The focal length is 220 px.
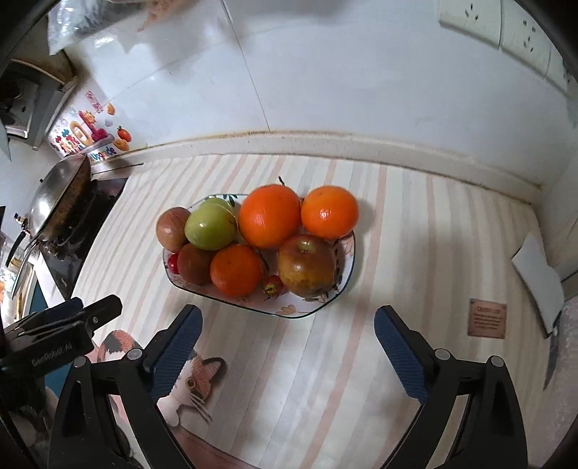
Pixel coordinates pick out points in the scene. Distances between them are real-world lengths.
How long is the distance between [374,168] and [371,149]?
3.1cm

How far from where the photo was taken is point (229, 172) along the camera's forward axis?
397 mm

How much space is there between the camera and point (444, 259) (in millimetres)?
239

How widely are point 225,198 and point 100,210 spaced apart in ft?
1.57

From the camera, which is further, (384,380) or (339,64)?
(339,64)

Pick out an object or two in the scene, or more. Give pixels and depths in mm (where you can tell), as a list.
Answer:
- patterned white plate (289, 310): 236 mm
- strawberry (272, 286): 242 mm
- steel wok (57, 201)
- white cloth (538, 278)

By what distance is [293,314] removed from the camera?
0.748 ft

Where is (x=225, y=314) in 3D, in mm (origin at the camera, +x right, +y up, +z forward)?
(-79, -89, 269)

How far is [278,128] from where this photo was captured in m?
0.35

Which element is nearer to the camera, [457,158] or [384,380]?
[384,380]

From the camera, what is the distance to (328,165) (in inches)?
13.87

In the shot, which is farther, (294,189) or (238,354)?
(294,189)

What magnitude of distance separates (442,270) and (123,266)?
535 mm

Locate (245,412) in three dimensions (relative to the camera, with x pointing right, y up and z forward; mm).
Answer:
(-49, -197, 204)

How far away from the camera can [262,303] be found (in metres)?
0.25

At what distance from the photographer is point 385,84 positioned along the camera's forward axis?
218 mm

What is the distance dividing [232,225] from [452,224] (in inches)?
11.83

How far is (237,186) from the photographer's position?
37.4 cm
